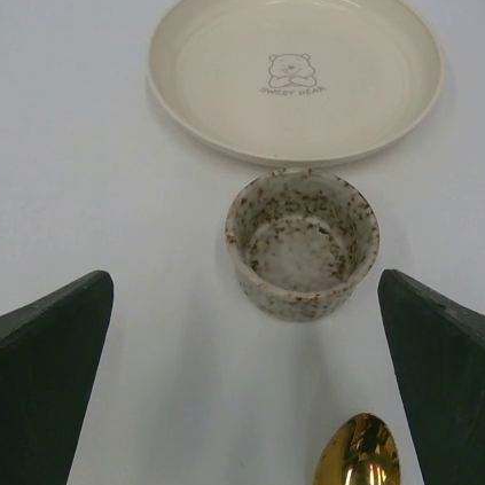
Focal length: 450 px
(1) The round cream plate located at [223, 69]: left or right of the hand?
Solution: left
(2) Along the gripper's forward direction, how far do the fingertips have left to the round cream plate?
Solution: 8.5 in
(3) How far left or right should I steer the arm to line up with the gold spoon?
Solution: 1.6 in to the right
(4) Quick one: fingertip distance to the small brown-speckled bowl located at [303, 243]?
Solution: 3.9 in
(5) I'd like the distance from the camera to the gold spoon.
Solution: 6.7 in
